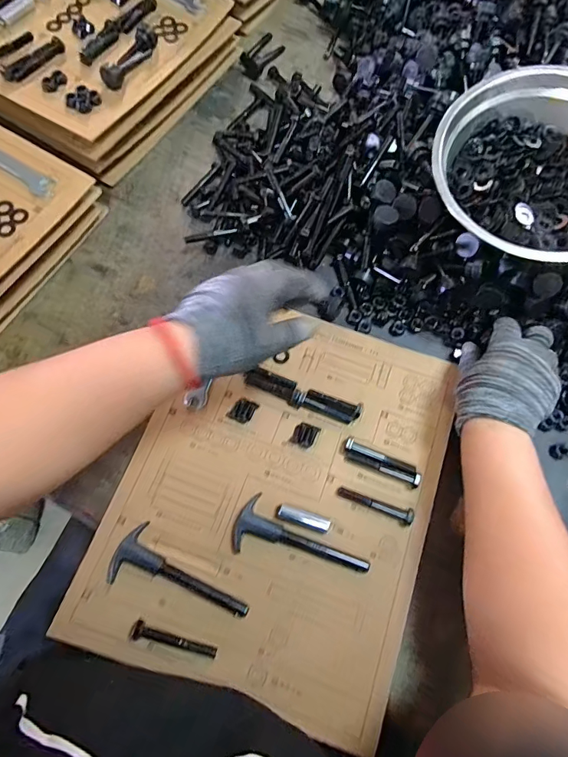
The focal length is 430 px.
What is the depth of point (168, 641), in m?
0.38
